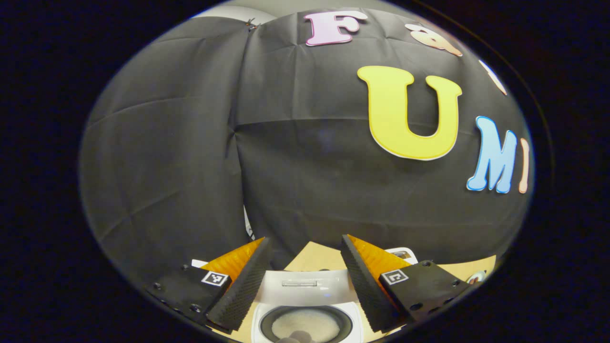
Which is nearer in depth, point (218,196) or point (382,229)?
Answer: Point (382,229).
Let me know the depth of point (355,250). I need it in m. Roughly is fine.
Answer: 0.11 m.
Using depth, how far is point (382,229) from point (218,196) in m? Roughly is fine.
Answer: 0.70 m.
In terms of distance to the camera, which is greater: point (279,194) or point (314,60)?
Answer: Point (279,194).
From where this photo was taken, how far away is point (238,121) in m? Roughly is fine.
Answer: 0.60 m.
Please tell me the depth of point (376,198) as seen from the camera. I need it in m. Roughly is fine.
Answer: 0.48 m.
